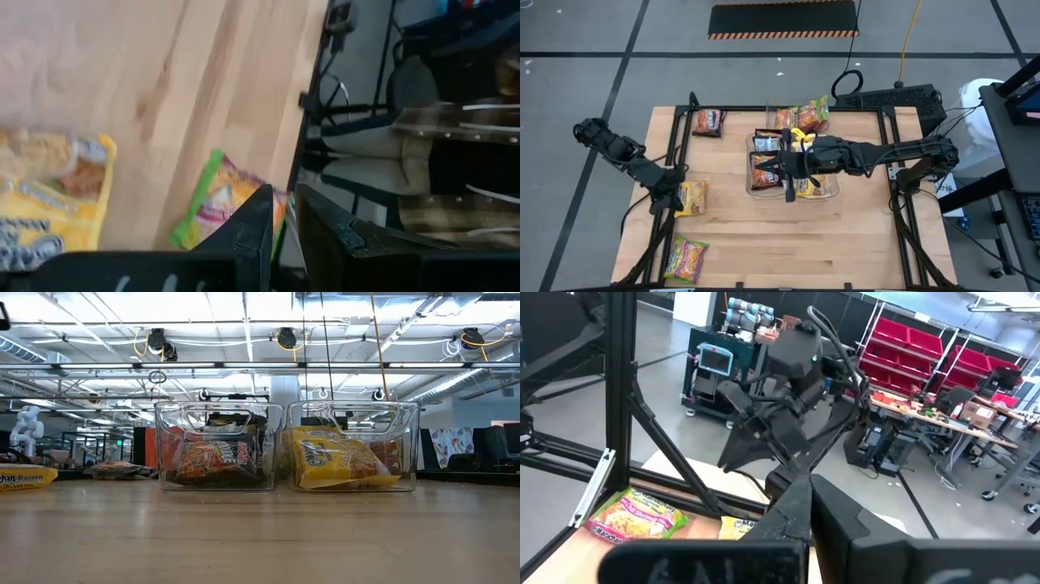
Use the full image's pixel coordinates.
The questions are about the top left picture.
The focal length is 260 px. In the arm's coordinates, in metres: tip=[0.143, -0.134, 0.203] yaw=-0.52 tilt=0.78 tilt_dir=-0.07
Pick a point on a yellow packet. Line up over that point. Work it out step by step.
Yellow packet: pixel (49, 202)
Going straight down, the gripper lands at: (135, 161)
Gap right in the image ≈ -0.071 m
Gap up in the image ≈ -0.025 m
Image right, in the arm's axes = (cos(yaw), sin(yaw)) = (cos(-0.52), sin(-0.52)) = (0.868, -0.497)
Image up, in the arm's axes = (-sin(yaw), cos(yaw)) = (0.497, 0.868)
Move = gap right × image right + gap up × image up = -0.071 × (0.868, -0.497) + (-0.025) × (0.497, 0.868) = (-0.074, 0.014) m
New position = tip + move = (0.143, -0.134) + (-0.074, 0.014) = (0.069, -0.120) m
Length of the move = √((-0.074)² + 0.014²) = 0.075 m
Already lined up (within 0.02 m)? 0.075 ≥ 0.02, so no
